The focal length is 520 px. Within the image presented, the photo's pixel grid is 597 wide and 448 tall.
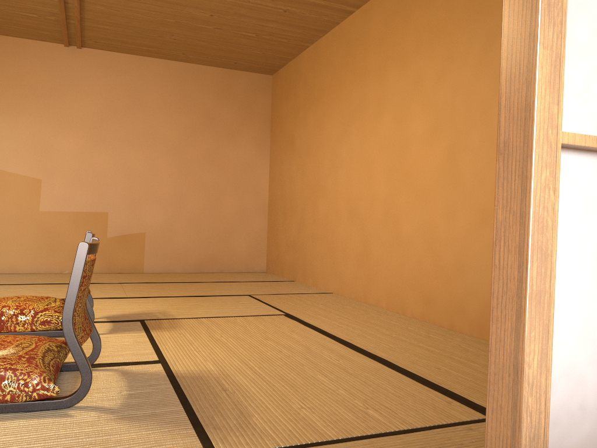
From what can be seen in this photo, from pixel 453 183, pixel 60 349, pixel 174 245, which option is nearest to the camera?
pixel 60 349

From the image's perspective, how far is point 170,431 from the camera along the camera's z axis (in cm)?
153

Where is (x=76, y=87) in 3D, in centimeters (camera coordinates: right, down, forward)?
(-245, -162, 570)

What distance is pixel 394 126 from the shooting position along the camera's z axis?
3899mm

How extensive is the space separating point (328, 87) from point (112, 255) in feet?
10.0

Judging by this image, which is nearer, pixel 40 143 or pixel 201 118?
pixel 40 143

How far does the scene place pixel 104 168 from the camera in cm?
583

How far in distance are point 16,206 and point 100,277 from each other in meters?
1.19

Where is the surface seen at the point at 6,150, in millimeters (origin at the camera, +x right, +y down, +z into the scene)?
(-3087, -882, 5458)

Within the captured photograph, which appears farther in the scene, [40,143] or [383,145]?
[40,143]

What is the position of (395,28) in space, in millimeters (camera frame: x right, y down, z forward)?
(735, -1556, 3916)

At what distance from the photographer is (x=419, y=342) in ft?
9.35

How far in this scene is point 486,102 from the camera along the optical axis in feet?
9.83

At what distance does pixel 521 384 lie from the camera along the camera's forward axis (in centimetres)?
41

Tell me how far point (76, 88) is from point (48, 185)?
1.11 meters

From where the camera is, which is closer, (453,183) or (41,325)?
(41,325)

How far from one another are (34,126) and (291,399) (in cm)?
497

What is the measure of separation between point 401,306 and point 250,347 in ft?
5.02

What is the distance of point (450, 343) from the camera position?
2.83 metres

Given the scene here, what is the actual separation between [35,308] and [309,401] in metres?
1.64

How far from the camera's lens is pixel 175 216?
6144 mm

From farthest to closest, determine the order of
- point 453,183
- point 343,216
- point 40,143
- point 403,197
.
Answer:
1. point 40,143
2. point 343,216
3. point 403,197
4. point 453,183

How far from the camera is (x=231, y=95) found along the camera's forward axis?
20.9 ft
